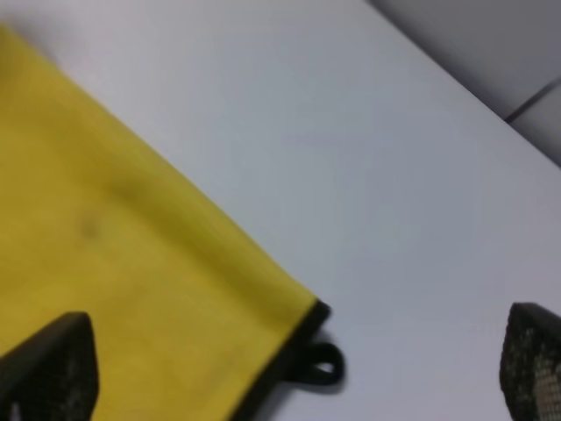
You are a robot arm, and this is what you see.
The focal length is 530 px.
Query: Left or right: where is the towel @ (131, 263) relative to the jaws?
Result: left
Query: In the approach direction, what's the distance between the fingertips and the towel @ (131, 263)?
Result: 124 millimeters
